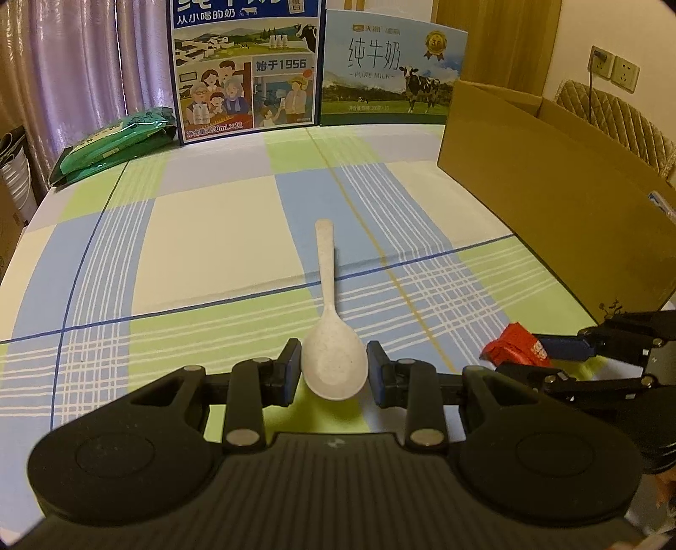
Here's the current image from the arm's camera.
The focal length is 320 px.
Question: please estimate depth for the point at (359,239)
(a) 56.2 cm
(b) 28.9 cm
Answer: (b)

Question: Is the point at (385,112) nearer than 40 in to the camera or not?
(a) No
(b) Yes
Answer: (b)

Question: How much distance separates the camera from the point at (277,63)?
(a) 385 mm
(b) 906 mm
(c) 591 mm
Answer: (a)

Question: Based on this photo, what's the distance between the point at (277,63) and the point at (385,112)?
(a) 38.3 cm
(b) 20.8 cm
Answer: (b)

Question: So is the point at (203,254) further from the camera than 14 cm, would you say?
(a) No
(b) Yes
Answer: (b)

